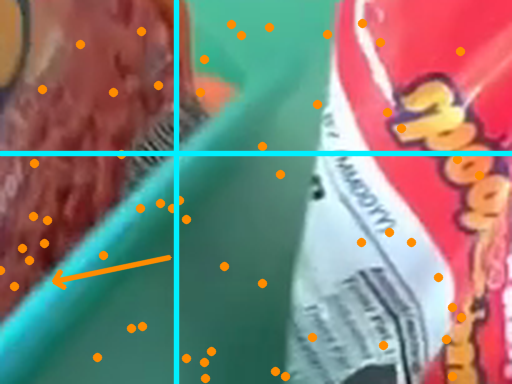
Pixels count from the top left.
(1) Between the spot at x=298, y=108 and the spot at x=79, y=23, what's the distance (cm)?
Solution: 7.2 cm
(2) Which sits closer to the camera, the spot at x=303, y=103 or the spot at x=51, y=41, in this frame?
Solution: The spot at x=51, y=41
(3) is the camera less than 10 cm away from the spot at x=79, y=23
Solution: No
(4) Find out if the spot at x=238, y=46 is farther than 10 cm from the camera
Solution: Yes
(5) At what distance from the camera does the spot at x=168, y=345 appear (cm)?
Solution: 15.9 cm
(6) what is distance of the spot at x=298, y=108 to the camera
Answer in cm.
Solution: 18.9 cm
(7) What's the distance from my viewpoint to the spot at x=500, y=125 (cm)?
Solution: 10.0 cm
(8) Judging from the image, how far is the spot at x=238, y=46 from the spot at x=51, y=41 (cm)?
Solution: 7.5 cm
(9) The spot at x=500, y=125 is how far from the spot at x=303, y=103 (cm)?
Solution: 9.2 cm
